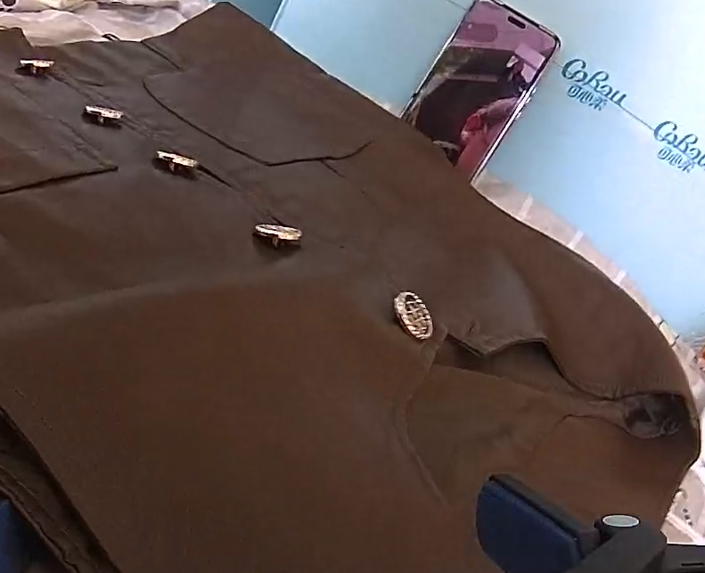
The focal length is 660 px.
Now determine: the surface at (4,141) or the surface at (633,79), which is farther from the camera?
My answer is the surface at (633,79).
is the camera less than 720mm away from the surface at (566,65)
Yes
Where along the depth axis is the surface at (458,15), counting from the camera?
Looks like 504mm.
